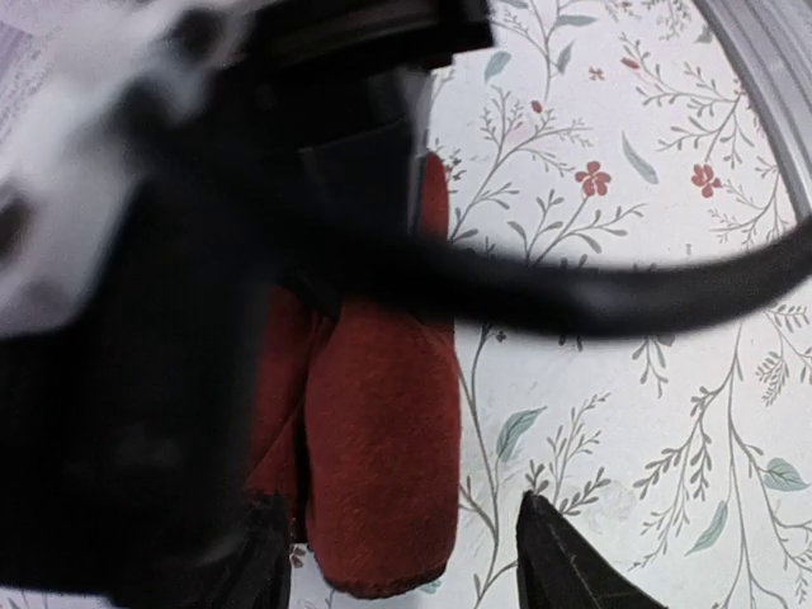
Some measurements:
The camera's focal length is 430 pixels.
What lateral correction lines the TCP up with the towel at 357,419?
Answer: 0.013 meters left
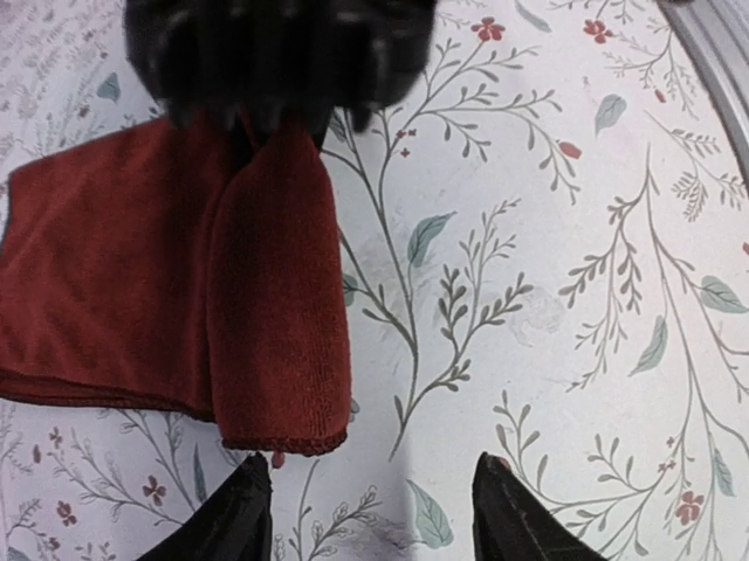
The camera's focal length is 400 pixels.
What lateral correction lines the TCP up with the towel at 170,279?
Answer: 0.087 meters left
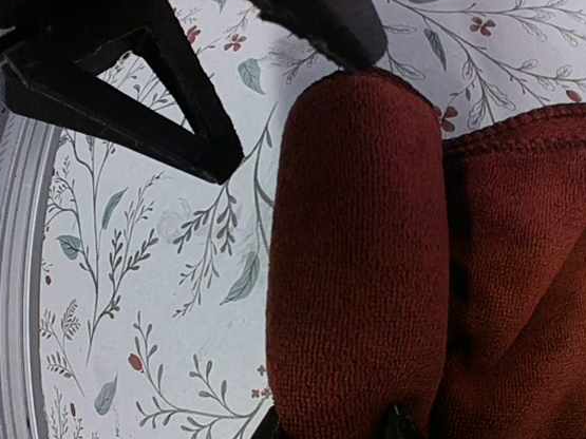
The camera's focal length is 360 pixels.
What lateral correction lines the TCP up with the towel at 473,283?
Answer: 0.042 meters right
